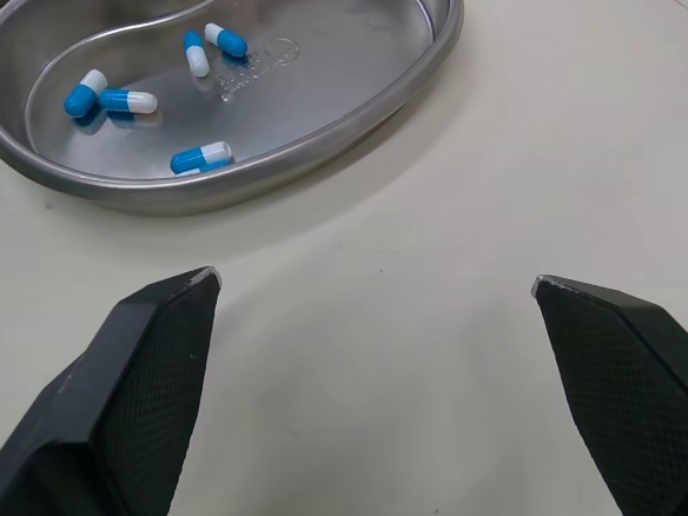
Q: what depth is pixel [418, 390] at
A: about 124 mm
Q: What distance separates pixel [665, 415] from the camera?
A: about 63 mm
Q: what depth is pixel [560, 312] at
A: about 94 mm
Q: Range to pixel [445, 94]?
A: about 179 mm
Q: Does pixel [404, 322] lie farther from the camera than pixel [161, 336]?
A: yes
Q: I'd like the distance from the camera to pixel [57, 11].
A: about 165 mm
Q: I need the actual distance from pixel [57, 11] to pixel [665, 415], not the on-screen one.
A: about 214 mm
